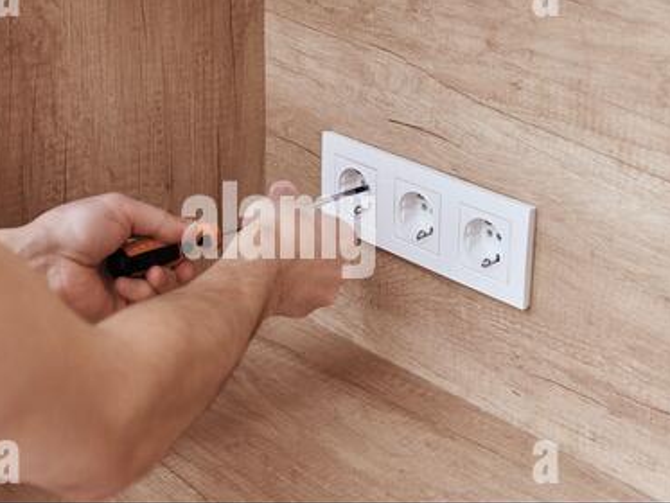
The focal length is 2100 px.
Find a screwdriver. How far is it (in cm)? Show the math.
Position in the image: (173, 254)
Edge pixels: (105, 268), (369, 187)
Apparent size = √((369 − 105)² + (268 − 187)²) = 276 px
Real size ≈ 22.1 cm
Distance from the camera = focal length × real size / apparent size = 2100 × 22.1 / 276 = 168.2 cm
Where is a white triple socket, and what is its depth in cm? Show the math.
Position in the image: (433, 218)
Edge pixels: (322, 158), (530, 270)
Apparent size = √((530 − 322)² + (270 − 158)²) = 236 px
Real size ≈ 19.3 cm
Distance from the camera = focal length × real size / apparent size = 2100 × 19.3 / 236 = 171.7 cm
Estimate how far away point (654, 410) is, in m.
1.589
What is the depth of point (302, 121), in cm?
183.8
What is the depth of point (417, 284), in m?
1.760
